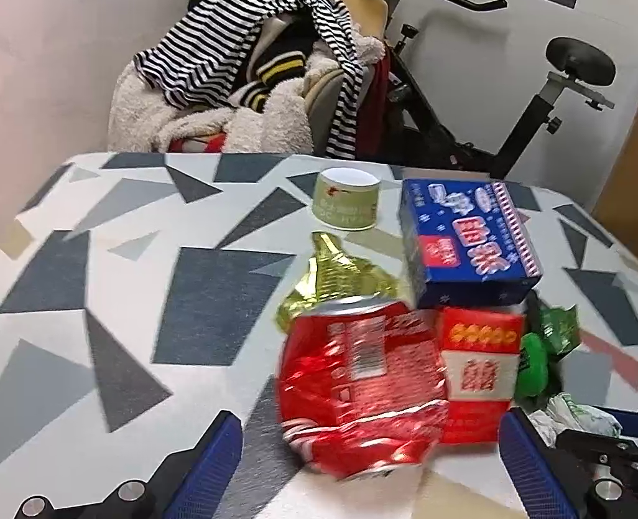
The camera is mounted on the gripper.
> Guess how far the spot at (x=464, y=395) is from the lens.
1) 11.5 cm
2) 39.6 cm
3) 21.3 cm
3) 21.3 cm
> For the log: distance between the spot at (x=329, y=335) and the spot at (x=232, y=112)?
1) 43.0 cm
2) 74.0 cm
2) 74.0 cm
> is the camera less than 100 cm away from the spot at (x=221, y=121)
1) No
2) Yes
2) Yes
> Is the spot at (x=339, y=437) located more distant from the camera compared to the spot at (x=351, y=142)?
1) No
2) Yes
1) No
> how far away is the spot at (x=283, y=175) from the spot at (x=221, y=121)
1) 62.0 cm
2) 183.9 cm
3) 106.7 cm
4) 36.0 cm
4) 36.0 cm
> How far apart, point to point, are the spot at (x=464, y=395) and the spot at (x=351, y=142)?
1) 129.4 cm
2) 70.4 cm
2) 70.4 cm
> Estimate the camera's range to the spot at (x=283, y=175).
1) 54.1 cm
2) 90.7 cm
1) 54.1 cm
